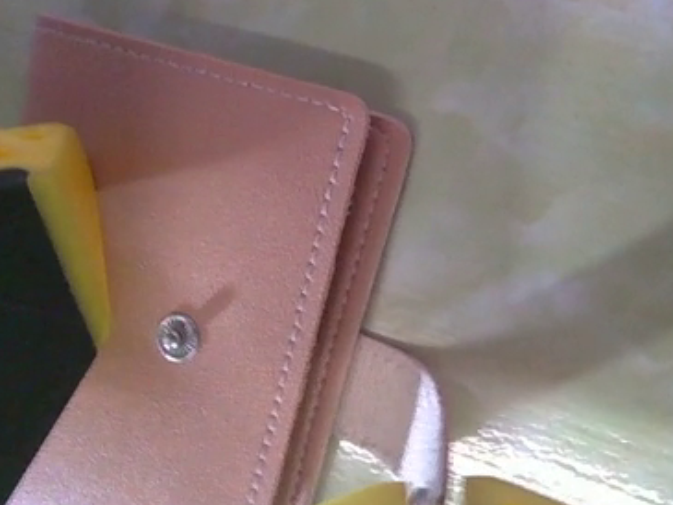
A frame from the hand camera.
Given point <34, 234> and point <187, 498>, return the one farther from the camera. point <187, 498>
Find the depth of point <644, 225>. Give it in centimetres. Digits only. 11.5
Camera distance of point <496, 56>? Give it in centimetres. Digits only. 12.1
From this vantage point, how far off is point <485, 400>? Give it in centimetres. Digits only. 13.1
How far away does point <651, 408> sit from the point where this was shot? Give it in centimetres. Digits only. 11.9
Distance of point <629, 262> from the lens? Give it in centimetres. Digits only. 11.7
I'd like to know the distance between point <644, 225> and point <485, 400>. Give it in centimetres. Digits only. 4.3
